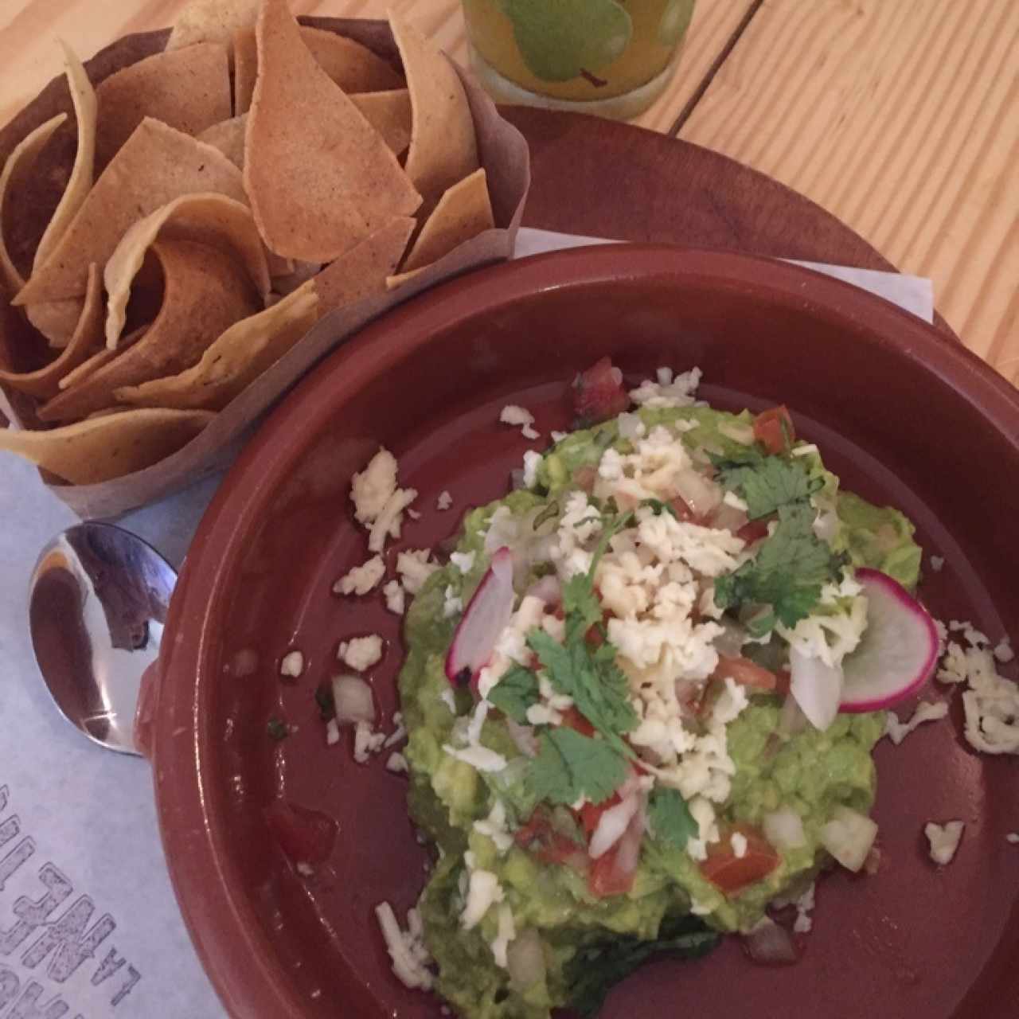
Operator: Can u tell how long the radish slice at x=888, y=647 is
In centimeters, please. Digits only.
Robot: 3.0
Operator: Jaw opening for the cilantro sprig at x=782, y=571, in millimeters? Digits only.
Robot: 24
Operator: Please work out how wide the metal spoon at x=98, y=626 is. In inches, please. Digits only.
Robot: 1.3
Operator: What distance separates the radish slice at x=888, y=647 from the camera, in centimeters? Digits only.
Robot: 37.5
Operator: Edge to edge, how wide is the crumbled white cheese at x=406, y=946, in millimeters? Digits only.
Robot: 9
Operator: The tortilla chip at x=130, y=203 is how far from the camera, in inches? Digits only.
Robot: 15.3
